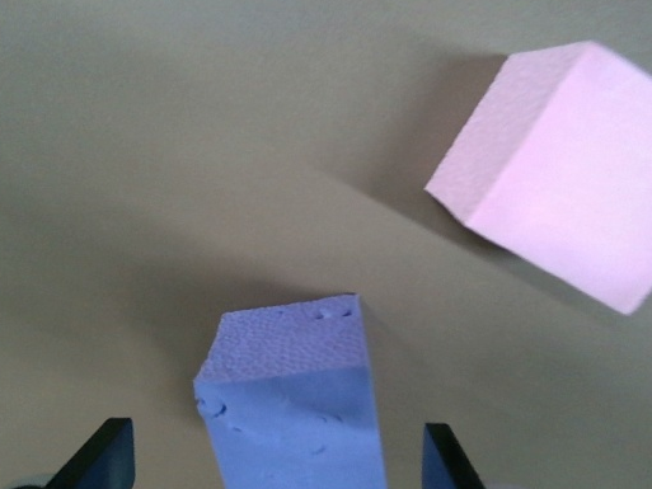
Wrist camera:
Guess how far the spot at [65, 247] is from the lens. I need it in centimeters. 20.8
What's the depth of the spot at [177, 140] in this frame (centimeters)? 19.6
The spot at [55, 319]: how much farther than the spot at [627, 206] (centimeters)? 7.1
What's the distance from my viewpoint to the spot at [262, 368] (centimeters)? 15.7
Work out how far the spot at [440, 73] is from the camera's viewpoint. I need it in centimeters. 19.1
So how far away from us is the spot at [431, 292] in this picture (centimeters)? 21.5
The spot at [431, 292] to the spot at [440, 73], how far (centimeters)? 9.0
